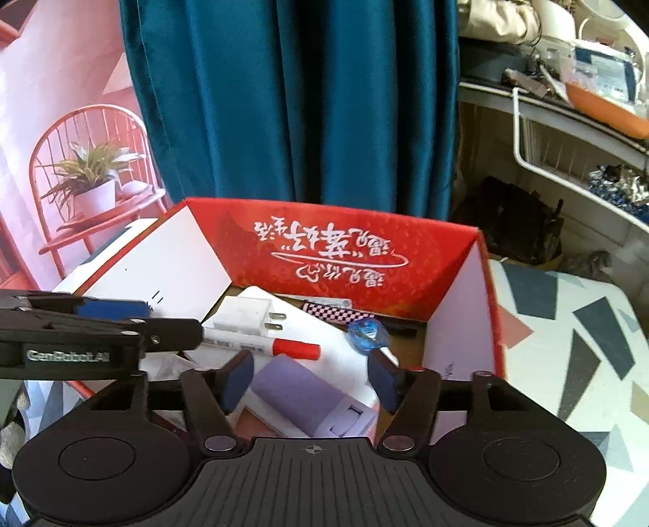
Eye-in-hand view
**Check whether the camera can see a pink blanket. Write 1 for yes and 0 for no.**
0

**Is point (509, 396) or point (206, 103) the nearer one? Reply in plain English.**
Point (509, 396), it seems.

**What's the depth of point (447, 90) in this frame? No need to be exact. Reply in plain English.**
Approximately 33 cm.

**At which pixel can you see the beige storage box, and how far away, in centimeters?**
I can't find the beige storage box in this picture.

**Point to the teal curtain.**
(292, 101)

